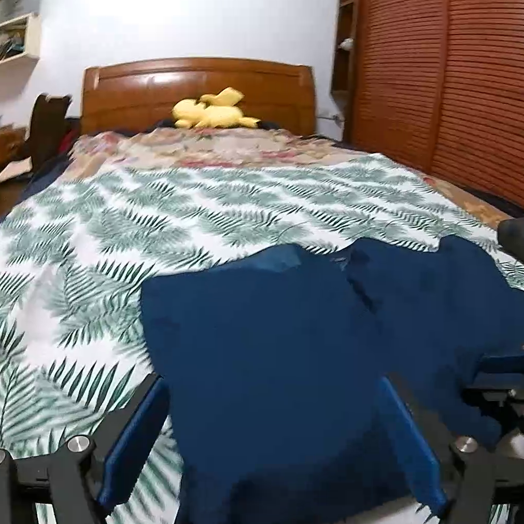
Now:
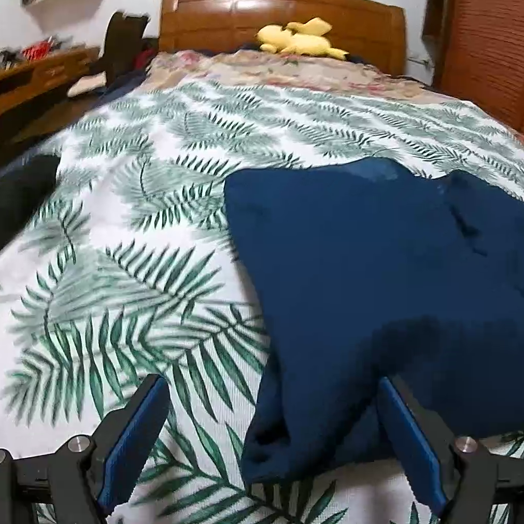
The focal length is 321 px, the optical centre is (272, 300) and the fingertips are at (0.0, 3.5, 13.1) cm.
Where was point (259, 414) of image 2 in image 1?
[180, 508]
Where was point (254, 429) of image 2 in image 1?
out of view
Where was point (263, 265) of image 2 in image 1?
[176, 377]
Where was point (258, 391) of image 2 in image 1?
[179, 490]
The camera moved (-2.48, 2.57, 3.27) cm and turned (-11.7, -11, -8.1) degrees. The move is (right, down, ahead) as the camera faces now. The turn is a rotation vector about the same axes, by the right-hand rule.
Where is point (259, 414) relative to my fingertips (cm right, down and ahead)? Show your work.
Same point in image 1: (180, 508)
Lens distortion: too large to triangulate
Depth ≈ 13.2 cm
Right of the camera ≈ -0.6 cm
Down from the camera ≈ 4.9 cm
Offset = (right, down, depth) - fingertips = (-0.6, 4.9, 13.2) - (0.0, 3.5, 13.1) = (-0.6, 1.4, 0.1) cm
Between the fingers? maybe
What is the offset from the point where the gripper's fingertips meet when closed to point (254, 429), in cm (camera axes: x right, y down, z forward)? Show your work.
Same point in image 1: out of view, so can't triangulate
Depth ≈ 12.8 cm
Right of the camera ≈ -0.8 cm
Down from the camera ≈ 5.5 cm
Offset = (right, down, depth) - fingertips = (-0.8, 5.5, 12.8) - (0.0, 3.5, 13.1) = (-0.8, 2.0, -0.3) cm
Between the fingers? no
